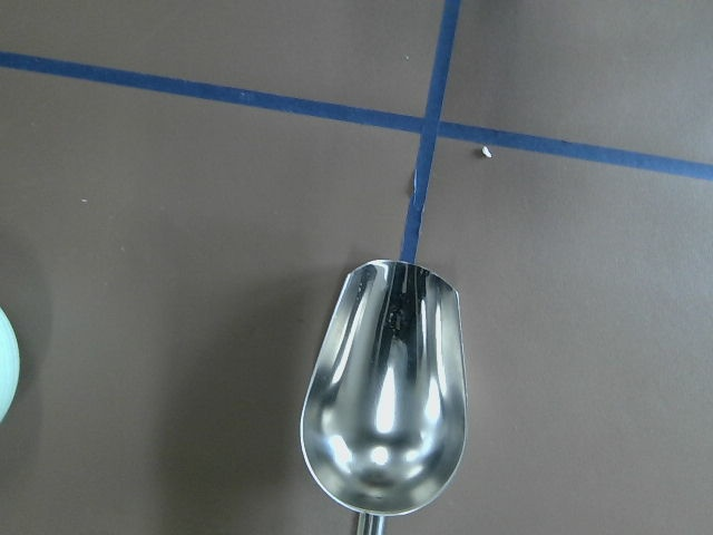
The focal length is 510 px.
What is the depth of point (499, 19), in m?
0.327
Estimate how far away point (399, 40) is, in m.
0.328
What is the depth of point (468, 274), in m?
0.334
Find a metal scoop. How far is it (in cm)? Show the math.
Pixel: (383, 412)
Edge pixels: (357, 510), (431, 272)
Span in pixels = √((431 − 357)² + (510 − 272)²) = 249 px
True span ≈ 14.9 cm
Distance = focal length × true span ÷ span in pixels = 510 × 14.9 ÷ 249 = 30.5 cm
